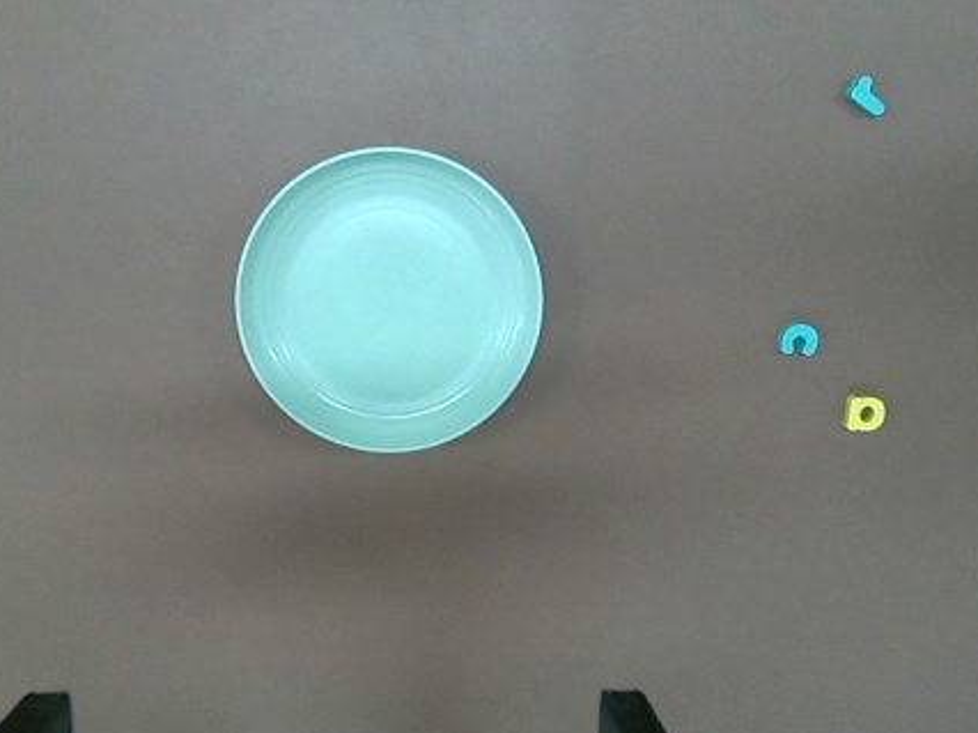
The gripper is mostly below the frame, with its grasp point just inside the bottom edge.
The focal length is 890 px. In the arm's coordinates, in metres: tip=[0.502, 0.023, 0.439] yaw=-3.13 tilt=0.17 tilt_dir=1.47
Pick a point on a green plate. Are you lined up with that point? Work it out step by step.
Green plate: at (391, 272)
Spot straight below the gripper: (390, 300)
Gap right in the picture ~ 0.001 m
Gap up in the picture ~ 0.019 m
Picture right, in the arm's axes = (cos(yaw), sin(yaw)) = (cos(-3.13), sin(-3.13)) = (-1.000, -0.012)
Picture up, in the arm's axes = (-sin(yaw), cos(yaw)) = (0.012, -1.000)
Move = gap right * picture right + gap up * picture up = 0.001 * (-1.000, -0.012) + 0.019 * (0.012, -1.000) = (-0.001, -0.019) m
New position = tip + move = (0.502, 0.023) + (-0.001, -0.019) = (0.501, 0.004) m
Distance to move = sqrt((-0.001)**2 + (-0.019)**2) = 0.019 m
Lined up (within 0.02 m)? 0.019 < 0.02, so yes
